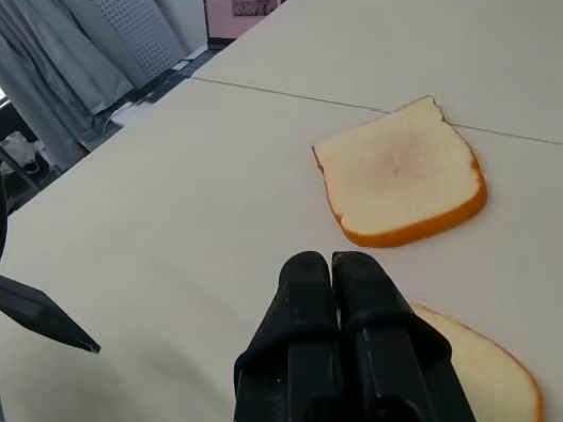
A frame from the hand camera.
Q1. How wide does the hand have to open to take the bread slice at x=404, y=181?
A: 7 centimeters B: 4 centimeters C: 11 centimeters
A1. C: 11 centimeters

